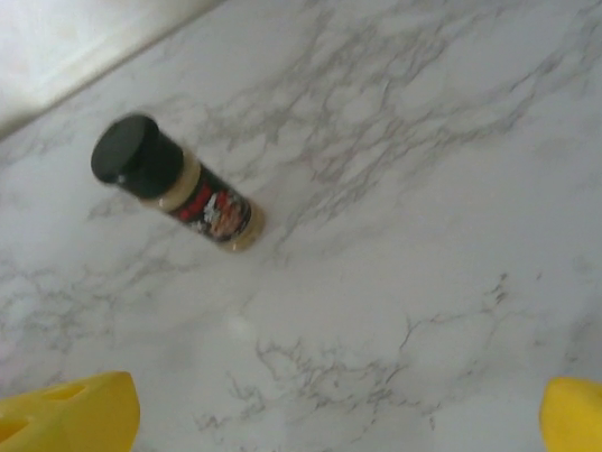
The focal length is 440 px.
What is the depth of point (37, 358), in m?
0.332
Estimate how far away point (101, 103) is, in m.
0.433
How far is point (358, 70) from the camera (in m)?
0.316
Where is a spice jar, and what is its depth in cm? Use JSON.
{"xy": [133, 157], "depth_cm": 20.6}
